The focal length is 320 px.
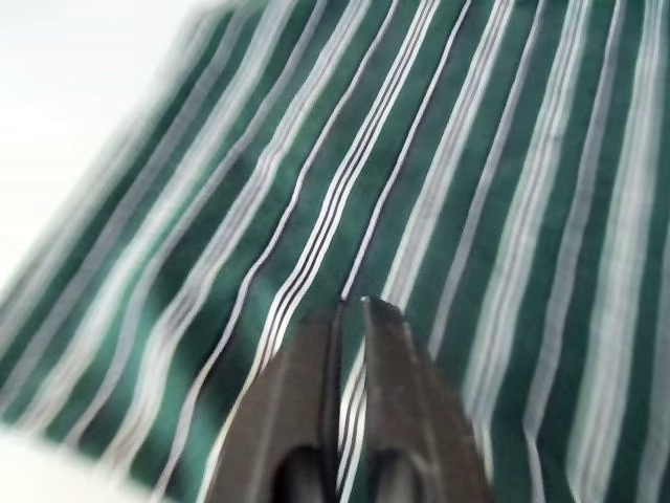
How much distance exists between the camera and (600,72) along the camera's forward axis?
0.159 meters

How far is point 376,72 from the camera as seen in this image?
17.3cm

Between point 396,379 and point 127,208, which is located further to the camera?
point 127,208

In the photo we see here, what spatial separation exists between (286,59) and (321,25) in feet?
0.097

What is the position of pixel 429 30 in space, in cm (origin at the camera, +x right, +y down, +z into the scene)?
(5.0, -13.5, 17.8)

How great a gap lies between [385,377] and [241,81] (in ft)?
0.612

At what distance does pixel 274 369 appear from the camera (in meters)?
0.060

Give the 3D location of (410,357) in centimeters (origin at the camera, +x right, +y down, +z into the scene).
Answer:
(1.4, 1.7, 6.1)

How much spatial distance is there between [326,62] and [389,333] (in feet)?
0.567

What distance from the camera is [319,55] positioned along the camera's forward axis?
0.180 meters

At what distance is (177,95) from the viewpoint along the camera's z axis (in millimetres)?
176

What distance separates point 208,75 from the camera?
0.180 metres

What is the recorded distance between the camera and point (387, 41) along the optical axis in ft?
0.586

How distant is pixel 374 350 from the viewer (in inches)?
2.52

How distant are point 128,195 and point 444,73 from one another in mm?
176

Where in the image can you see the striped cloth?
(471,157)

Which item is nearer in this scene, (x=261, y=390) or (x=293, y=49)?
(x=261, y=390)
